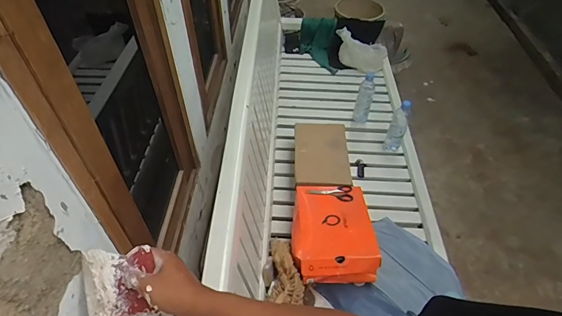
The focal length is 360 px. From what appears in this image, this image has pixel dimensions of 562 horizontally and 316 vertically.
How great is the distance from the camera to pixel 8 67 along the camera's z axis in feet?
1.265

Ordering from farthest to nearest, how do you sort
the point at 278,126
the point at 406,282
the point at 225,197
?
the point at 278,126
the point at 406,282
the point at 225,197

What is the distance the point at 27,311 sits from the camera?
43.6 centimetres

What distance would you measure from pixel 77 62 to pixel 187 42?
51.54 inches

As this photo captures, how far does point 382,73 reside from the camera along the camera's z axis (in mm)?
2000

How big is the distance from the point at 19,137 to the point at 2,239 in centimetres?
11.1

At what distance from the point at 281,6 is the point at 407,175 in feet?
5.791

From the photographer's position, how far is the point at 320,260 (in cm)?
100.2

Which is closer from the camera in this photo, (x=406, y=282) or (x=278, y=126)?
(x=406, y=282)

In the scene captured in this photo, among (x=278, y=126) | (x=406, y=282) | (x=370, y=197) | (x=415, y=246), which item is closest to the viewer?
(x=406, y=282)

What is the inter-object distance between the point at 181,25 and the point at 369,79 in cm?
85.3

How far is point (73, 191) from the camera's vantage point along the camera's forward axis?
1.680 ft

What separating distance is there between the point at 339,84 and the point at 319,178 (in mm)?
728

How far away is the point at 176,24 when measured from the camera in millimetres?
946

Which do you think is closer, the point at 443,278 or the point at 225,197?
the point at 225,197

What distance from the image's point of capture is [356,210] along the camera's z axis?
1.181 m

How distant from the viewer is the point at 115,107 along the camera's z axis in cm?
111.0

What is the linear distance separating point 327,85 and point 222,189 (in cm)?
128.1

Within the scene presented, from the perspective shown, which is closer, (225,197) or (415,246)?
(225,197)

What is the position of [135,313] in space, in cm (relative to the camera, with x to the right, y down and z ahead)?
(-20.4, 21.7, 51.0)

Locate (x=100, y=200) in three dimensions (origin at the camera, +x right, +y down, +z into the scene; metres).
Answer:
(-0.294, 0.070, 0.594)

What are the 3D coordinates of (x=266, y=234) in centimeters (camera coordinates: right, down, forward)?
(-4.4, 23.6, 112.4)

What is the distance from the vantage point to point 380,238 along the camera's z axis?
1.210 meters
